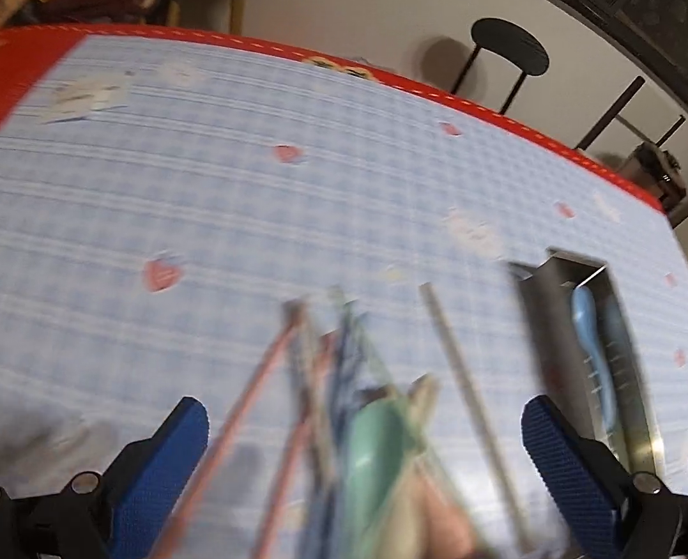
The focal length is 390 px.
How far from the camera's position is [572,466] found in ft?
0.240

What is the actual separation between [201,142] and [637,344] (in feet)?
1.695

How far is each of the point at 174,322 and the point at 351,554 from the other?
0.580ft

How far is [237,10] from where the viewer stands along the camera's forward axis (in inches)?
35.60

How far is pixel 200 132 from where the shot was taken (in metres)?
0.326

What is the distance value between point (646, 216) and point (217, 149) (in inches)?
28.07

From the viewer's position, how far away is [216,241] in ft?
0.900

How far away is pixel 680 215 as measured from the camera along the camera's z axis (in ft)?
5.228

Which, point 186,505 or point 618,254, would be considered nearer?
point 186,505

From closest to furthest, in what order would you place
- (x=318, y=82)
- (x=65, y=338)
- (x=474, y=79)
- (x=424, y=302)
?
(x=65, y=338) → (x=424, y=302) → (x=318, y=82) → (x=474, y=79)

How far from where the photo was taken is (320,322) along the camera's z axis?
267mm

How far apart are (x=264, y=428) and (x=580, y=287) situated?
31.9cm

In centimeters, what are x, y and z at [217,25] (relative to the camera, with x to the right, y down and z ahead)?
(-39.8, -78.1, 98.2)

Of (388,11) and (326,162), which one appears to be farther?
(388,11)

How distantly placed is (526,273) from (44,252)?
420mm

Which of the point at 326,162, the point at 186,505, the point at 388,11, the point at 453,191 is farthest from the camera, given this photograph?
the point at 388,11

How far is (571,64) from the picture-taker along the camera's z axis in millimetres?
1064

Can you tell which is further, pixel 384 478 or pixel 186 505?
pixel 384 478

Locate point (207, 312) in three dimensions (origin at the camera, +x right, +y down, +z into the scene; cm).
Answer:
(-8.9, 2.1, 24.5)

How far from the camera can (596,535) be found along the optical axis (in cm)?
5.7

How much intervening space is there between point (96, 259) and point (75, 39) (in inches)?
14.86

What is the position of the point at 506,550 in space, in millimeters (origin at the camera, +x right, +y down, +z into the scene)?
(112, 191, 211)

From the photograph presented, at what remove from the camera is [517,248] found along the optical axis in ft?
1.231
